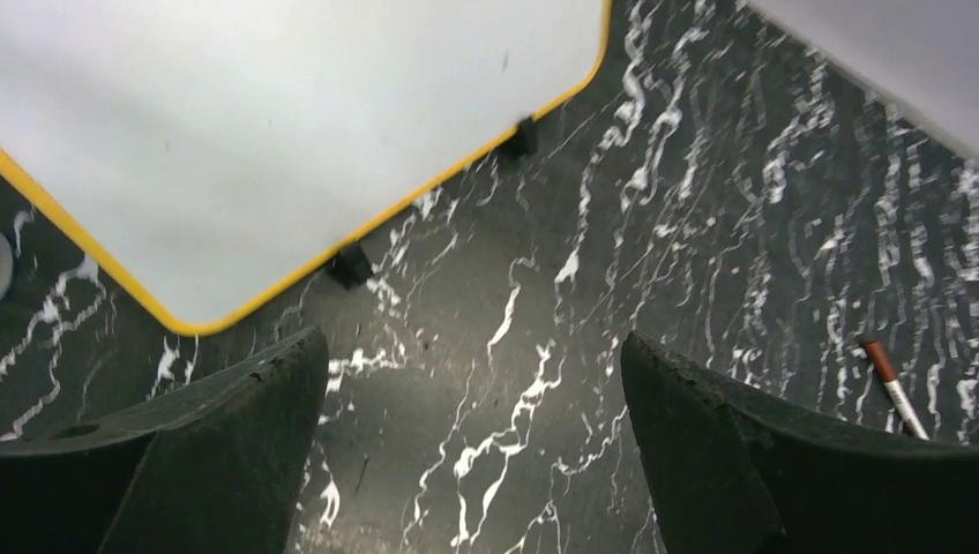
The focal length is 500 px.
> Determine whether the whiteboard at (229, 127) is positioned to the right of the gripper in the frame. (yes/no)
no
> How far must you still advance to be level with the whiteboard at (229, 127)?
about 11.1 centimetres
